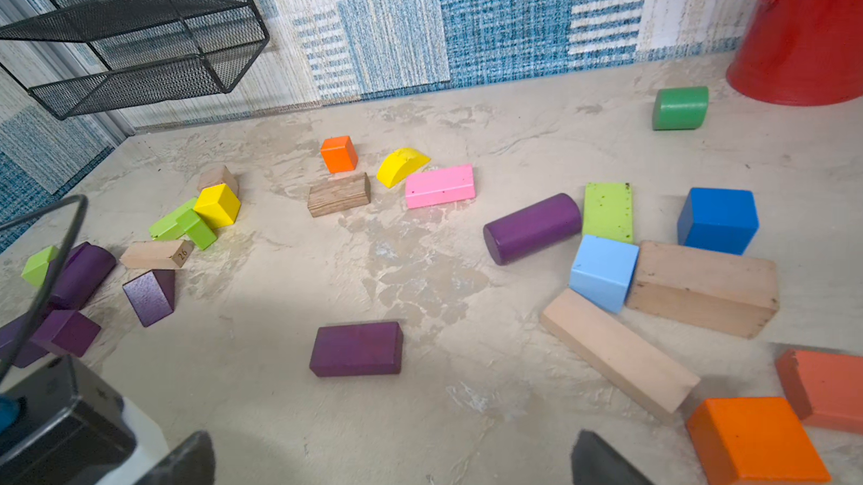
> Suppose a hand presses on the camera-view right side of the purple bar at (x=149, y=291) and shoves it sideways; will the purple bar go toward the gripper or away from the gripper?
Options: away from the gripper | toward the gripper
away from the gripper
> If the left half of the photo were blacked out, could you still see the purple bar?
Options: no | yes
no
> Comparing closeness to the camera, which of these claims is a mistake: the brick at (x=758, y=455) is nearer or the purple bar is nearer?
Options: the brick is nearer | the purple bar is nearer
the purple bar is nearer
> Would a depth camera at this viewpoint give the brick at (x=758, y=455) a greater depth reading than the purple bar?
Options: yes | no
no
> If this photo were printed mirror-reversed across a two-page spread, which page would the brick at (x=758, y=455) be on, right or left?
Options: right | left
left
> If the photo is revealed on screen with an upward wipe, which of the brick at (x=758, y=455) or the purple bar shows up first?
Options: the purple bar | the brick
the brick
